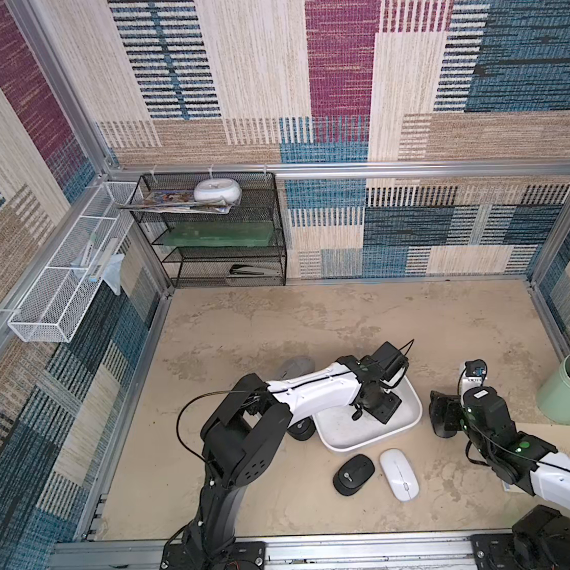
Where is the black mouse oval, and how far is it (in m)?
(352, 474), 0.835 m
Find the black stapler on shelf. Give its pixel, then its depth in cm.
(236, 268), 112.3 cm
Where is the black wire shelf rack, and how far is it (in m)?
(225, 228), 1.122 m
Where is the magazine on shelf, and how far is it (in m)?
(176, 199), 0.936 m
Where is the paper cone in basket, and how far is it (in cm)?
(111, 265), 80.1 cm
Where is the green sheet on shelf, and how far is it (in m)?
(178, 234), 1.013 m
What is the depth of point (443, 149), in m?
0.946
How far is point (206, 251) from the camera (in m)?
1.169
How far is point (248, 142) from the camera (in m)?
0.916
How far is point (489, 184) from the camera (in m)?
1.025
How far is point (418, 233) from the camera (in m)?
1.146
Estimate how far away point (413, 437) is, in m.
0.905
